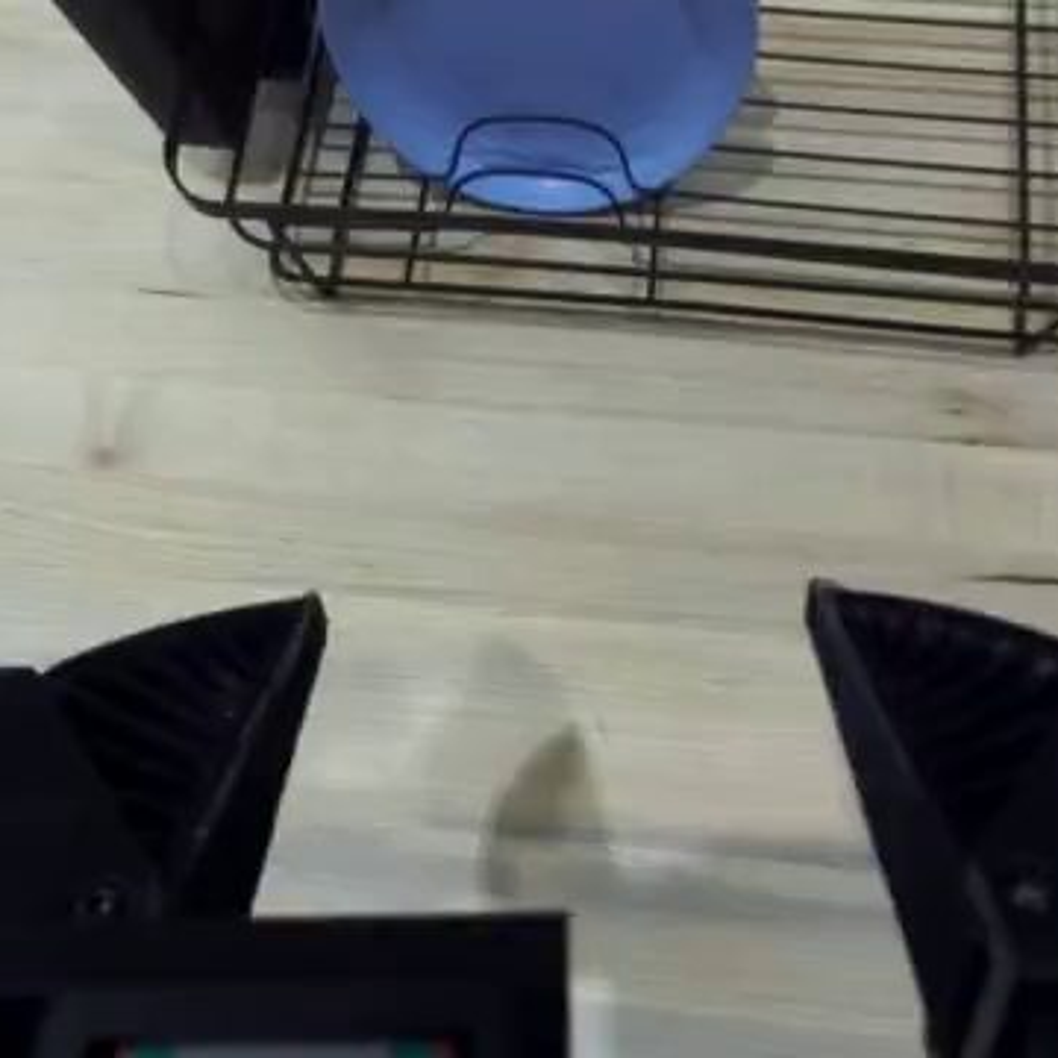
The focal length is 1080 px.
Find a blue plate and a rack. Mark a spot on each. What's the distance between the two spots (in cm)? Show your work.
Blue plate: at (501, 86), depth ≈ 47.0 cm
Rack: at (953, 174), depth ≈ 50.8 cm
Gap across the image ≈ 21.4 cm
Depth gap = 50.8 - 47.0 = 3.8 cm
Straight-line distance = √(gap across the image² + depth gap²) = √(21.4² + 3.8²) = 21.7 cm
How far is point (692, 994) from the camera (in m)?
0.414
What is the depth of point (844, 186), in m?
0.510
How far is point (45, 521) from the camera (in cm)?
48.1
